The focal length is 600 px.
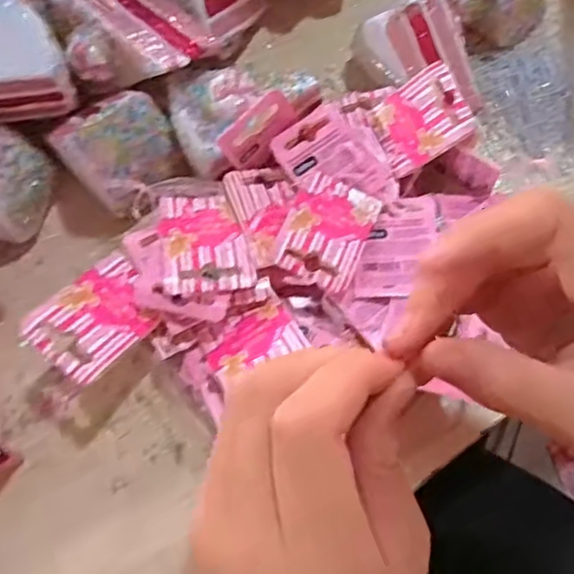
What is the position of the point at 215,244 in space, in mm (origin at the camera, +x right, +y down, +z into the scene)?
(-35, -24, 320)

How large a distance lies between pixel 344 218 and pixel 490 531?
8.93 inches

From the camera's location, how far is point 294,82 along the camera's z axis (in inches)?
13.49

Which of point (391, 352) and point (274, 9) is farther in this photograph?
point (274, 9)

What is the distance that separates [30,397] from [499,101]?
1.066 ft

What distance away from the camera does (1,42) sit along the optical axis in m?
0.319

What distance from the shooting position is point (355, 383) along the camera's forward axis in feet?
0.567

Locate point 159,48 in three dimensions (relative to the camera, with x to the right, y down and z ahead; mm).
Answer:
(-69, -131, 324)

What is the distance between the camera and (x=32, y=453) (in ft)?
1.122

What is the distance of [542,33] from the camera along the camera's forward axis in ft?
1.279

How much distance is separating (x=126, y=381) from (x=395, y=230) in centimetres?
16.5

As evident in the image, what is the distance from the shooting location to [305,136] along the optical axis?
33.8cm

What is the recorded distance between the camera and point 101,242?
14.85 inches

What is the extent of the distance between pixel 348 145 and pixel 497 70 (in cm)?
13.9

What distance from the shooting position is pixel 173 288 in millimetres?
307

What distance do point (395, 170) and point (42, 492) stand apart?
0.795 ft

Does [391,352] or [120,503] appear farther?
[120,503]

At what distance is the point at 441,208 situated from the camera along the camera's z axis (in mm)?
330

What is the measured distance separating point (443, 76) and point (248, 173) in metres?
0.121

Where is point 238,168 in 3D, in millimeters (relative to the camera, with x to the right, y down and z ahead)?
(-26, -68, 338)

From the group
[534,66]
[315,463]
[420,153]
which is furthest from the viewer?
[534,66]

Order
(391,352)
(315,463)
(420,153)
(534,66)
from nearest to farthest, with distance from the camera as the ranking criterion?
(315,463) < (391,352) < (420,153) < (534,66)

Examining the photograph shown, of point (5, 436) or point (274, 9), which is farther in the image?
point (274, 9)
